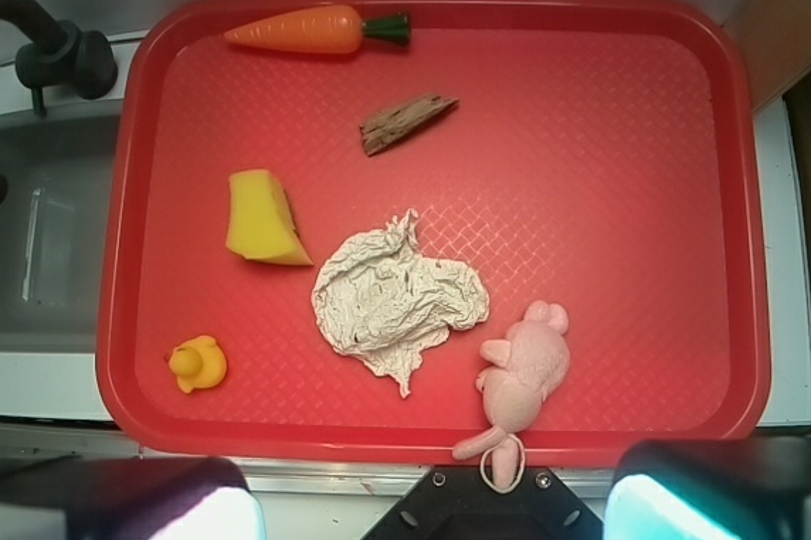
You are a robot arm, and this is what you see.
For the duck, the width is 3.1 cm.
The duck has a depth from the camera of 28.1 cm.
